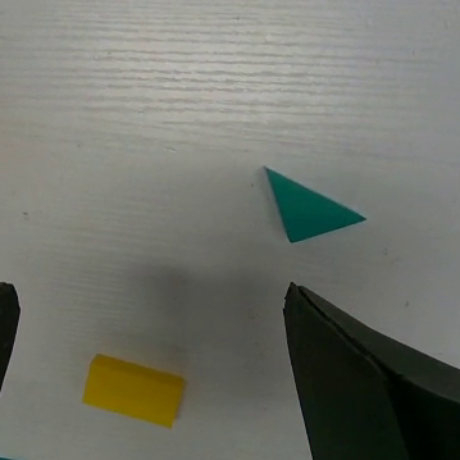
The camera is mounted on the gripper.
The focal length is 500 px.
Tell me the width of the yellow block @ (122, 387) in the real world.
0.03m.
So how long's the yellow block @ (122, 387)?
0.05m.
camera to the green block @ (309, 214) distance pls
0.22m.
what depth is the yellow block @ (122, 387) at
0.26m.
